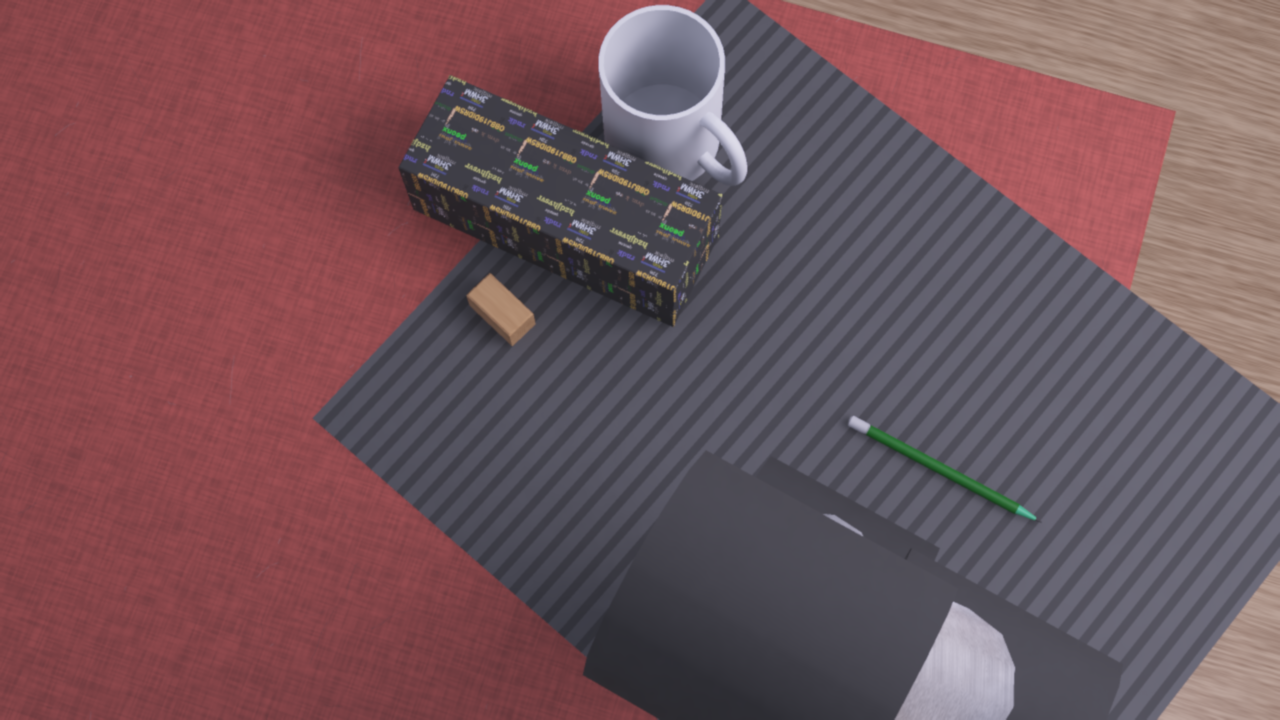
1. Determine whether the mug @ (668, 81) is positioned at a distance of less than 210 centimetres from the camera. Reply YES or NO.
YES.
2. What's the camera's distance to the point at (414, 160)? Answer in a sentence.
The point at (414, 160) is at a depth of 114.7 centimetres.
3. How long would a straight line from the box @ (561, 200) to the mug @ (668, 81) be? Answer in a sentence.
Between the box @ (561, 200) and the mug @ (668, 81), the distance is 14.7 centimetres.
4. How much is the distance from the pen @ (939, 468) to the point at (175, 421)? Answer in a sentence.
From the pen @ (939, 468) to the point at (175, 421) it is 49.4 centimetres.
